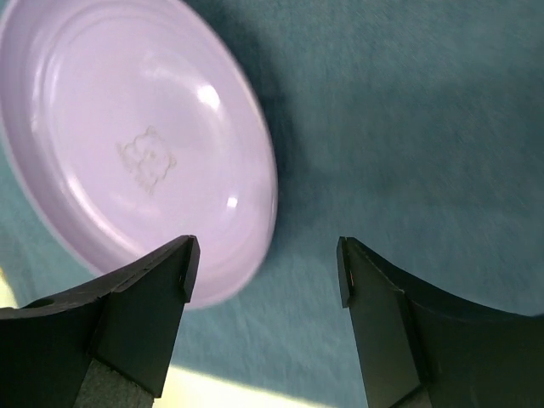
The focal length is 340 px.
### Should the jaws be shifted right to match up with the plate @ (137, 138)? Return a boolean.
False

### how far in front of the tool tip is the plate, along the approach
8.2 centimeters

